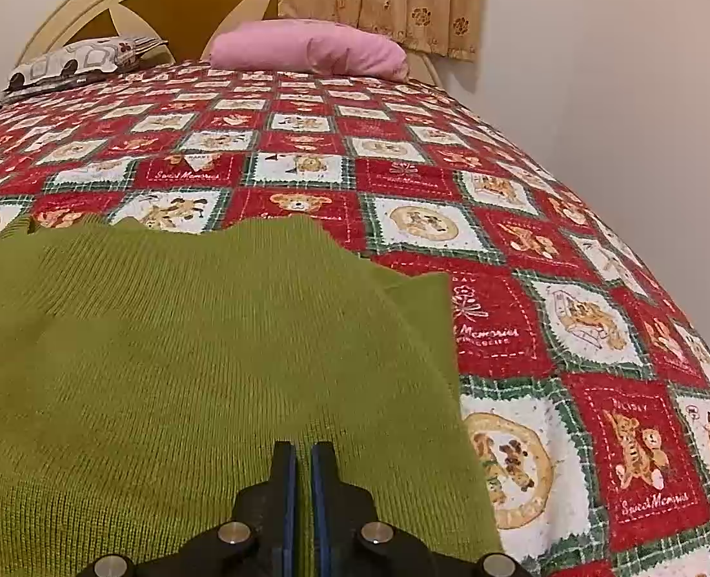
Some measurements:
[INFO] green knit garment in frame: yes
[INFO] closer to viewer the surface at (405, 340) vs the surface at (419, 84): the surface at (405, 340)
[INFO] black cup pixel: no black cup in this image
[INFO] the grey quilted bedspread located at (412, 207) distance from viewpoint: grey quilted bedspread not visible
